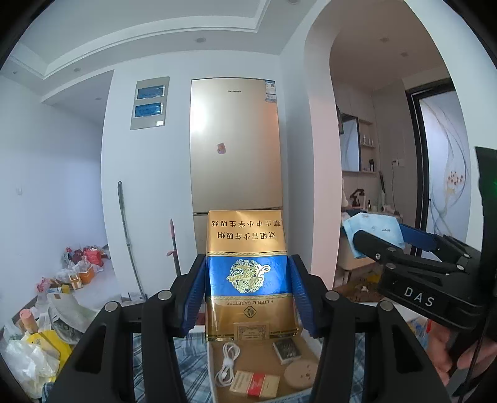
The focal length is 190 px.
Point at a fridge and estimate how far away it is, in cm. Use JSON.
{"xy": [235, 160], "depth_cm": 103.0}
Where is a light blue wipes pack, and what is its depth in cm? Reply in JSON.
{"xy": [385, 227], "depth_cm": 16.5}
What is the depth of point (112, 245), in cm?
141.5
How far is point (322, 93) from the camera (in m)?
1.138
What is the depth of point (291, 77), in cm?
133.0
